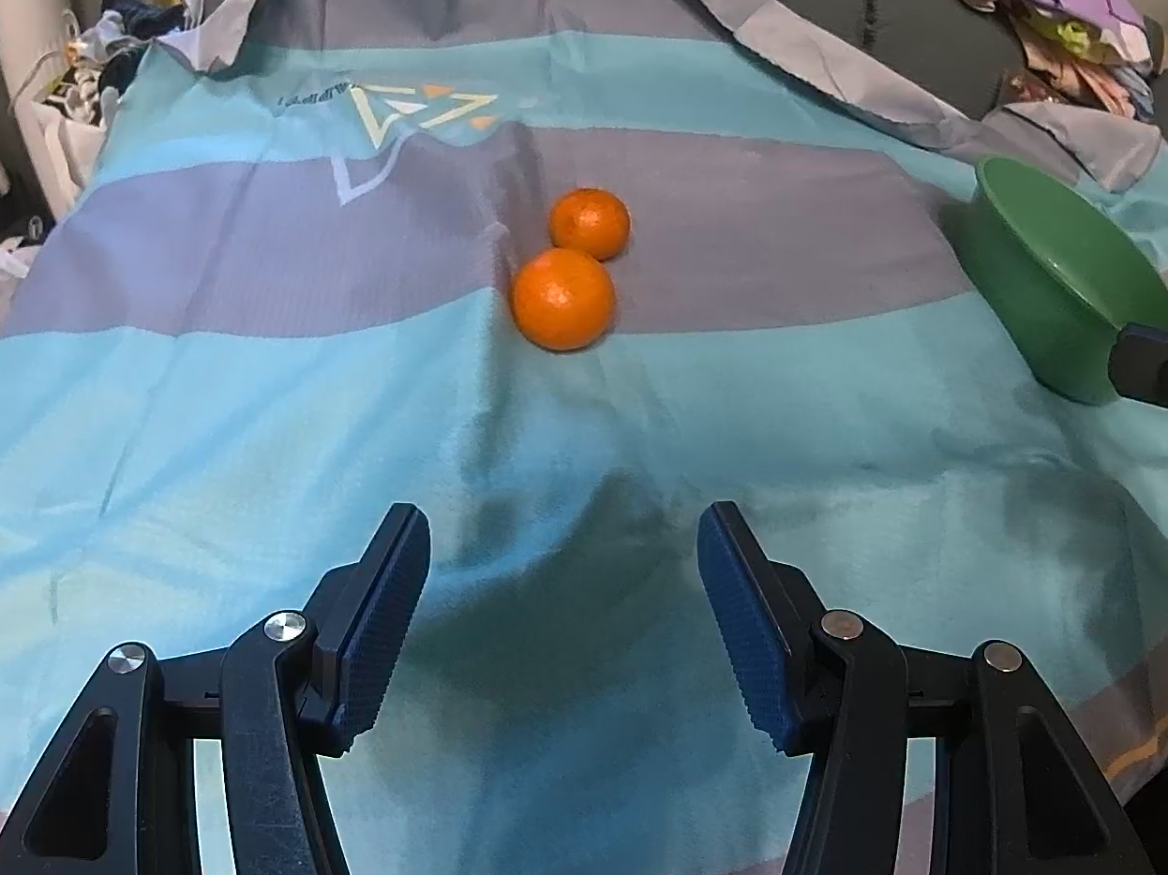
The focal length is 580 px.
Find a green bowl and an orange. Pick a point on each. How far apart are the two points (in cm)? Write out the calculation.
Green bowl: at (1059, 299), depth ≈ 23.7 cm
Orange: at (564, 290), depth ≈ 24.3 cm
Offset in the image plane ≈ 27.7 cm
Depth offset = 24.3 − 23.7 = 0.6 cm
Distance = √(offset in the image plane² + depth offset²) = √(27.7² + 0.6²) = 27.7 cm
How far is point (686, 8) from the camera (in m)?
0.506
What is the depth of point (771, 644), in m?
0.073
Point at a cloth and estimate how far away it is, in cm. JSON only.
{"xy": [262, 341], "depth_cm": 24.7}
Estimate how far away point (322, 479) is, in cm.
20.0
